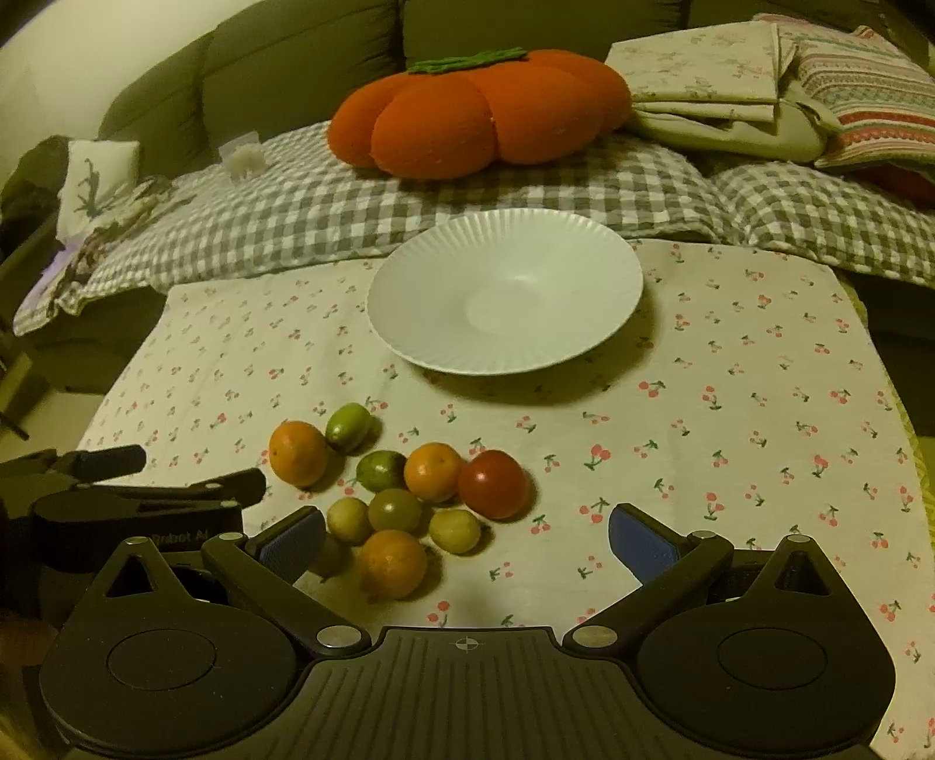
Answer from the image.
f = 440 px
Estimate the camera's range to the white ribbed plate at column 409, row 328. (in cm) 31.8 cm.
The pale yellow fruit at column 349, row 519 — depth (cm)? 23.7 cm.
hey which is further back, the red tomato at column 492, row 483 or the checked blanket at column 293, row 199 The checked blanket.
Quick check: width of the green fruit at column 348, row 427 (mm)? 35 mm.
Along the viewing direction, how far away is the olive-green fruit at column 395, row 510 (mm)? 235 mm.
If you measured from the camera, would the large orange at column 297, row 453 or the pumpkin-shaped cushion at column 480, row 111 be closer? The large orange.
